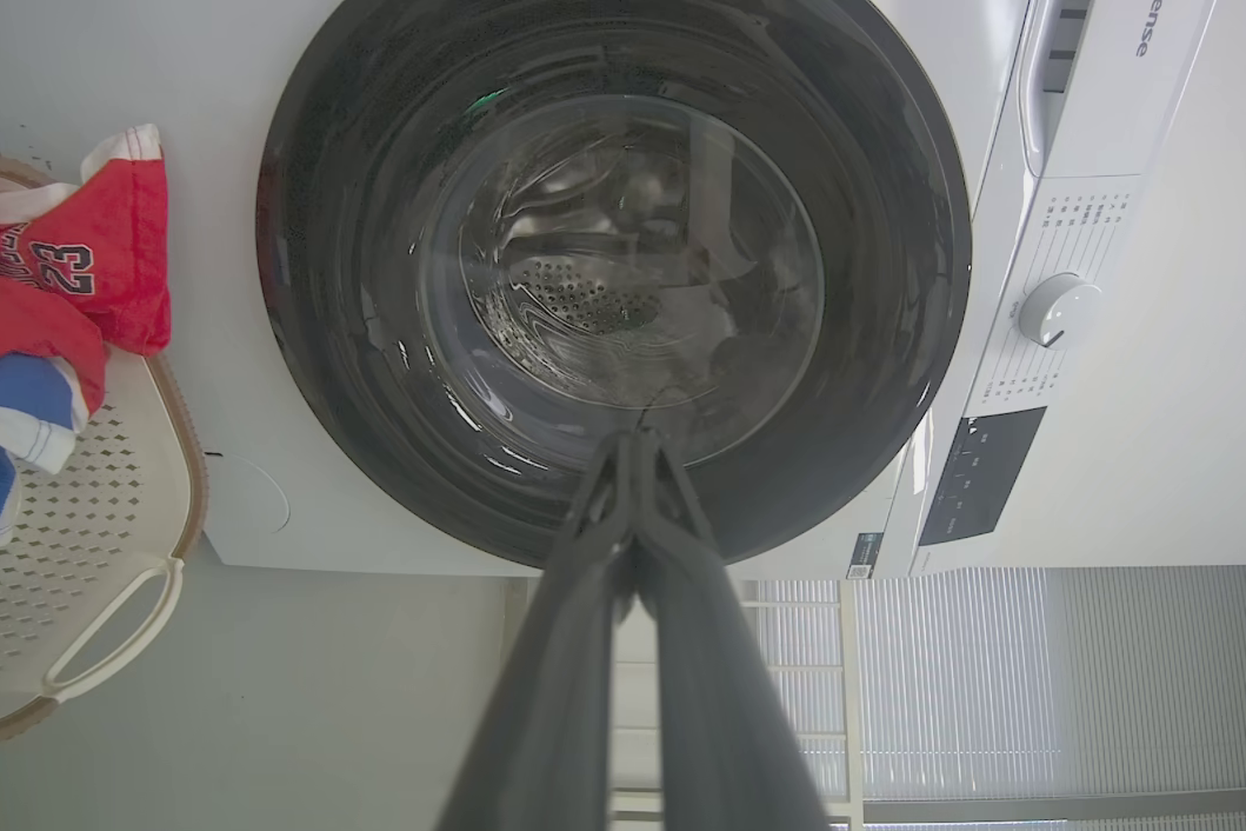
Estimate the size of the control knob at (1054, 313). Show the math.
Actual span: about 5.7 cm
Endpoints: (1038, 343), (1077, 275)
Span in the image = sqrt((1077 - 1038)^2 + (343 - 275)^2) = 78 px
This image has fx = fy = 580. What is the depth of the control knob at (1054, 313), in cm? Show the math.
Distance from the camera = focal length * actual span / span in the image = 580 * 5.7 / 78 = 42.4 cm
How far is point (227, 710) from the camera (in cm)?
66.7
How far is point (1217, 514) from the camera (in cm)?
59.4
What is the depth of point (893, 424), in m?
0.444
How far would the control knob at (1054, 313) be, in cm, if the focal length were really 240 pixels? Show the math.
Distance from the camera = focal length * actual span / span in the image = 240 * 5.7 / 78 = 17.5 cm
